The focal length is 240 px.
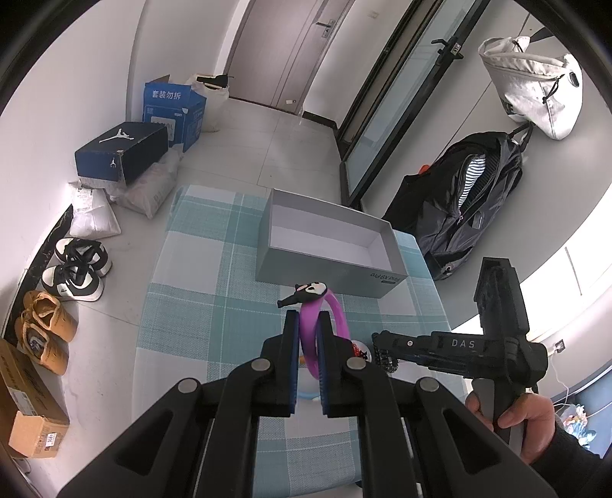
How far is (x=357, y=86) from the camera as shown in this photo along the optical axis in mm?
1642

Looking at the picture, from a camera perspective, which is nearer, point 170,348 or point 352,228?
point 170,348

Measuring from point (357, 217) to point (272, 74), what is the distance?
2.166 meters

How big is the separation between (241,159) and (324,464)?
1.301m

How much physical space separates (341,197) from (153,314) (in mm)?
1195

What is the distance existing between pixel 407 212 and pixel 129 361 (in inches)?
32.63

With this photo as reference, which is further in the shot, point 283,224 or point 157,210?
point 157,210

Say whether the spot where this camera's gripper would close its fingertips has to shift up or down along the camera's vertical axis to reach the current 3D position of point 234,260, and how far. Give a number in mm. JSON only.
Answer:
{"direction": "up", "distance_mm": 36}

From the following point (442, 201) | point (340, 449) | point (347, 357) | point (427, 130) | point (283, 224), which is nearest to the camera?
point (347, 357)

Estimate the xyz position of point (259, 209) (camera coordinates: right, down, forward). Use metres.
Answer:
(-0.068, -0.076, 0.335)

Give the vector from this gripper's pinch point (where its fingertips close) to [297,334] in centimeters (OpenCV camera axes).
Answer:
(-0.3, -0.4, -3.4)

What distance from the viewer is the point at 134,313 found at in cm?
52.8

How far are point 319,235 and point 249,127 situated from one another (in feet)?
4.907

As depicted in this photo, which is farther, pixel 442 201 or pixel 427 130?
pixel 427 130

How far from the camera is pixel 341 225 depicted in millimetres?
333

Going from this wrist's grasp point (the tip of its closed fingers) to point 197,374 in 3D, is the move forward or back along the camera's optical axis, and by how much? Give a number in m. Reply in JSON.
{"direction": "forward", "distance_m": 0.050}

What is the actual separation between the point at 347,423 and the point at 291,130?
6.316 feet

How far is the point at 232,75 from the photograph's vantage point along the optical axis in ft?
5.348

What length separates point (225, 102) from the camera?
1.112 metres

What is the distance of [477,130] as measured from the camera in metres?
0.495

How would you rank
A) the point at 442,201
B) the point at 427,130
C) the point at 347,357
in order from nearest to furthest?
the point at 347,357, the point at 442,201, the point at 427,130

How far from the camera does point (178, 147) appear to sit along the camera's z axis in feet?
3.181

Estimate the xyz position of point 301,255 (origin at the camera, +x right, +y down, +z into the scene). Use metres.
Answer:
(-0.004, -0.006, 0.230)

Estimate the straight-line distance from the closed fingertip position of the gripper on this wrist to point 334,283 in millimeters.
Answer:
153

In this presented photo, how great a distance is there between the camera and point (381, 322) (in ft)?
0.981

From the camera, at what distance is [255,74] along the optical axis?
5.420 feet

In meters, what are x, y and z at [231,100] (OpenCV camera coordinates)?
(-0.674, -1.468, 1.717)
